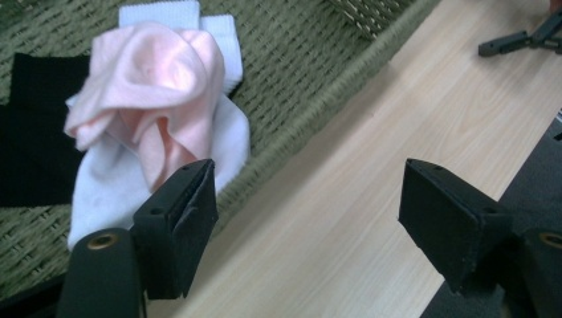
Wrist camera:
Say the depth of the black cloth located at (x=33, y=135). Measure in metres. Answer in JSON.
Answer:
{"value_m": 0.20}
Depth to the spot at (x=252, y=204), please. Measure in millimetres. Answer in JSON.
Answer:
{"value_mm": 247}
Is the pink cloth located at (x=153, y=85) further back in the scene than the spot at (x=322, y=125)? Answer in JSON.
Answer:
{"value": false}
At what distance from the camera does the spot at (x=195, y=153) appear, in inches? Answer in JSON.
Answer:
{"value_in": 8}
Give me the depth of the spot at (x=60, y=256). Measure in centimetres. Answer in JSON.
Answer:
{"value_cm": 21}
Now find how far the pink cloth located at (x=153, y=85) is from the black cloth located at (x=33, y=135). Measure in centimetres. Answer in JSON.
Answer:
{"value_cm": 11}
